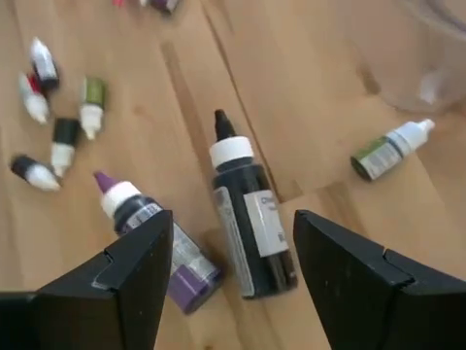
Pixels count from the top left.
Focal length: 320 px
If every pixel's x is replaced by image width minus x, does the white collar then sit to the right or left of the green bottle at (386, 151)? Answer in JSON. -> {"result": "right"}
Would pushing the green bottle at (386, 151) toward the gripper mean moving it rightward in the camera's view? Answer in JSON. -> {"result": "no"}
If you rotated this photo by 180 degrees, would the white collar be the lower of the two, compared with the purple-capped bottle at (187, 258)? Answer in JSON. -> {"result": "yes"}
